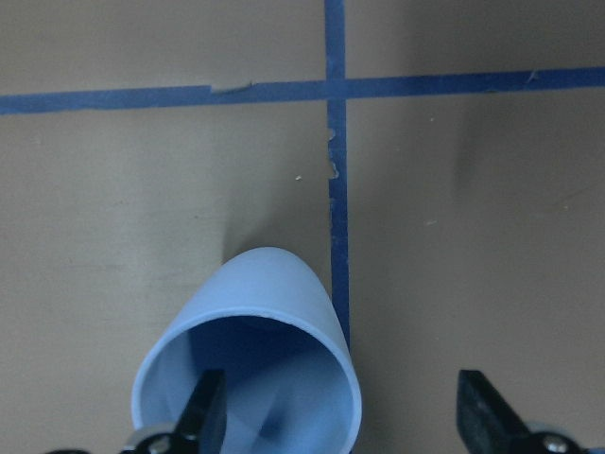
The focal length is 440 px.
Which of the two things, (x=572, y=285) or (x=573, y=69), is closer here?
(x=573, y=69)

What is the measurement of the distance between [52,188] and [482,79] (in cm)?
23.4

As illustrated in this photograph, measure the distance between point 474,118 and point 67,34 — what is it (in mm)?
210

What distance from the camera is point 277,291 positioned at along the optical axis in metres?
0.169

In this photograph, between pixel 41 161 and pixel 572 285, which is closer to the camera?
pixel 41 161

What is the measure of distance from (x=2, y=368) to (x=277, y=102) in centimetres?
23.0

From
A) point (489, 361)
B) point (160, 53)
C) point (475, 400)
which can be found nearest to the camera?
point (475, 400)

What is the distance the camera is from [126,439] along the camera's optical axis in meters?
0.280

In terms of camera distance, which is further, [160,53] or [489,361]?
[489,361]

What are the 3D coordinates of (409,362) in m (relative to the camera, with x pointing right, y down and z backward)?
(0.064, 0.082, -0.268)

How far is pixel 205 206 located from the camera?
0.240m

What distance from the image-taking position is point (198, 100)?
0.225 meters

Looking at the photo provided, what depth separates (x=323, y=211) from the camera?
0.242 m

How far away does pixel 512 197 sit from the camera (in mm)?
241

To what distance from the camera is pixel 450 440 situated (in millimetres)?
284

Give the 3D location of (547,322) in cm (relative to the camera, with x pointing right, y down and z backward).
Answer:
(14.5, 5.6, -26.2)

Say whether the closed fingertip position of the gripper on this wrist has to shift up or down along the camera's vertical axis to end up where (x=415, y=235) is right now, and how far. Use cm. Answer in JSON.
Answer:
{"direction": "up", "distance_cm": 5.4}

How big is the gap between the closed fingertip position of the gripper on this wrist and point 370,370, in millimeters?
116

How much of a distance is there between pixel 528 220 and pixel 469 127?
0.210ft

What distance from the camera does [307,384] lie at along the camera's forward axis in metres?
0.215

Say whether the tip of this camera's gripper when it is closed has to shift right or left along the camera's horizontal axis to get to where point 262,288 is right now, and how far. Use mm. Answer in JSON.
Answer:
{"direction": "left", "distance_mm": 29}

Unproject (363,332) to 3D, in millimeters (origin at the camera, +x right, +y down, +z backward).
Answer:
(35, 62, -262)

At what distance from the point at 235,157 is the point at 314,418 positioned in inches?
5.29

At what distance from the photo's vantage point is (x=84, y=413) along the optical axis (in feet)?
0.901

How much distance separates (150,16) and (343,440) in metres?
0.209

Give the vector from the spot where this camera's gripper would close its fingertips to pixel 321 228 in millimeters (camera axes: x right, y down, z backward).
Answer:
(-3, -58, -84)

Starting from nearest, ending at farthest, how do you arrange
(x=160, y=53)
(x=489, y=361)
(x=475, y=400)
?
(x=475, y=400) < (x=160, y=53) < (x=489, y=361)
